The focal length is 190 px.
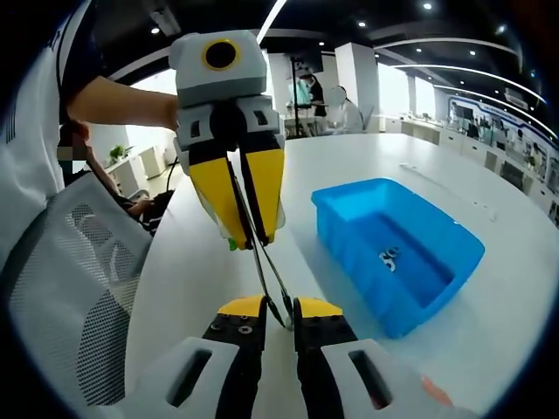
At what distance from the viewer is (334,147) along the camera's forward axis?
592 mm

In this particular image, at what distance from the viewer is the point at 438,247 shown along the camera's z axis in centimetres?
14.6

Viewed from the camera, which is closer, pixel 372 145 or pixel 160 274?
pixel 160 274

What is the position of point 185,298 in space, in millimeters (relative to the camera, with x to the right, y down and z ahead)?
(-95, 84, 153)

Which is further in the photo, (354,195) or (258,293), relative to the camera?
(354,195)

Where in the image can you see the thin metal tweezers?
(261, 252)

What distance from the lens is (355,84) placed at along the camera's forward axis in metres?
2.978

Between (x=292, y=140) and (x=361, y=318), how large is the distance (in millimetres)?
719

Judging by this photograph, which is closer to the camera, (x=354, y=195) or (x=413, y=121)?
(x=354, y=195)

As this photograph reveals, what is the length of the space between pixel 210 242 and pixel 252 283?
0.093 m

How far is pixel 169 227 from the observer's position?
10.49 inches

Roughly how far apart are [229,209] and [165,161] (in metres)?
4.662

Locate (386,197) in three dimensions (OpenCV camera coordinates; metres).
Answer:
(0.144, -0.022, 0.223)

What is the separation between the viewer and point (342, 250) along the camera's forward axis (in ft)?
0.533

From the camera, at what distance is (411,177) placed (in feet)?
1.111

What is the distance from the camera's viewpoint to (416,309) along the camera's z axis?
7.4cm

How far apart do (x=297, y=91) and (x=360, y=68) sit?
8.889 ft

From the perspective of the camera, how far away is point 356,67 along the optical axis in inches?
109.01
